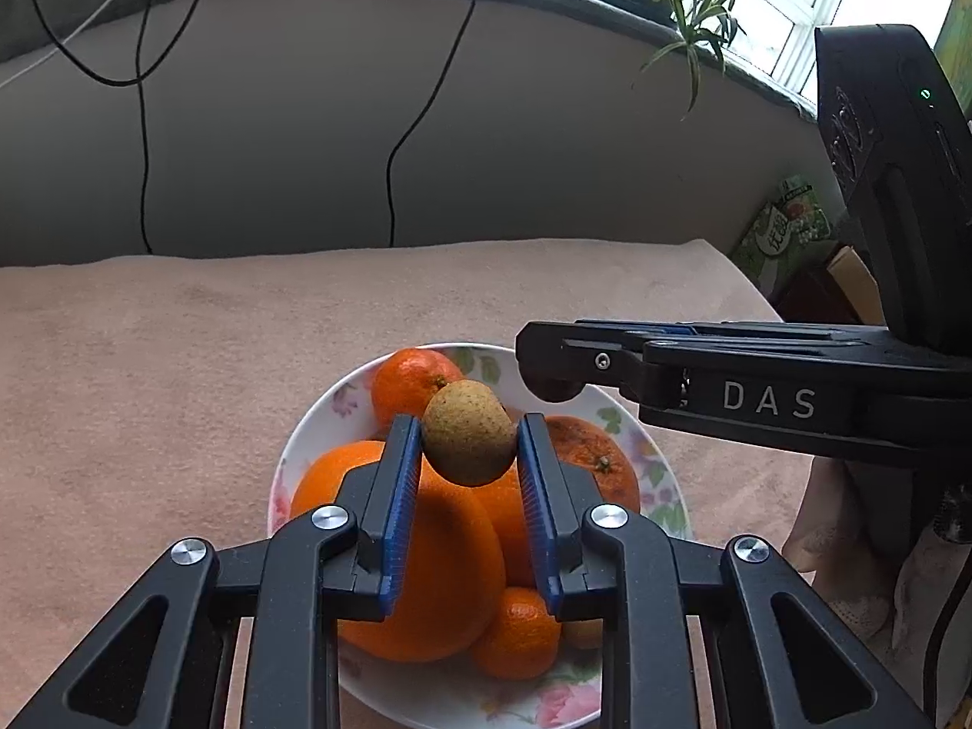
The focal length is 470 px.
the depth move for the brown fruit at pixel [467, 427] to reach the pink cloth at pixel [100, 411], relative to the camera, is farther
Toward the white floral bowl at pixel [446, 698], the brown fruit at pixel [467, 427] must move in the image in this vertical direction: down.
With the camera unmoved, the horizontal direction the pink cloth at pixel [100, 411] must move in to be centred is right.
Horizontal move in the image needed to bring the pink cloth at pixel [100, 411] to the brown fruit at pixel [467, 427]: right.
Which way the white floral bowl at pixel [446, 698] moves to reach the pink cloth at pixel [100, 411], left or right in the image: left.
